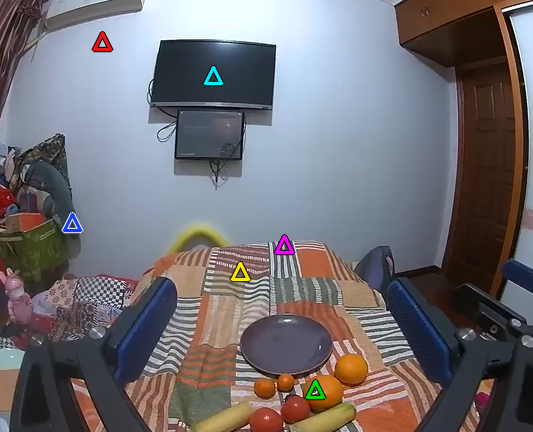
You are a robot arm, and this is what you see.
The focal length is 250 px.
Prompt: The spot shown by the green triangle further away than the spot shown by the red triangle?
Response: No

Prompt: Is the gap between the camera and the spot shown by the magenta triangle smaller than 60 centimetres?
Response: No

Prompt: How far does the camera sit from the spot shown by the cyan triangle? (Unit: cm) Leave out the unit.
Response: 128

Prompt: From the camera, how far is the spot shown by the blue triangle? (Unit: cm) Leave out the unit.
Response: 126

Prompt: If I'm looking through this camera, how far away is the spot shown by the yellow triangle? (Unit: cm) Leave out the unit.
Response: 78

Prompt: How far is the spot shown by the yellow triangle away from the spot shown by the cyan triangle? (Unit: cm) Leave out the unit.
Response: 113

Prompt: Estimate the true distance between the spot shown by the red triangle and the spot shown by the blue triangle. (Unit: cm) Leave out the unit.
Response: 121

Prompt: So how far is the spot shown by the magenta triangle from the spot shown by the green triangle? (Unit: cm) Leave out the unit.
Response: 68

